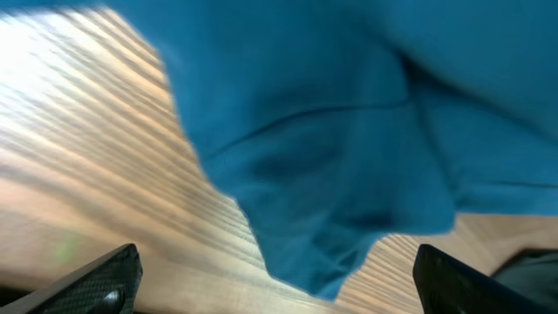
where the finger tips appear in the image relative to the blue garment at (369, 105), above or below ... Below.
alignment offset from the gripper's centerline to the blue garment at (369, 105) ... Right: 6 centimetres, up: 2 centimetres.
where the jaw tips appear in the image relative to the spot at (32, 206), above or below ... Below.
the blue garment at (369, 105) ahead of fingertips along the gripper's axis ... 11 centimetres.
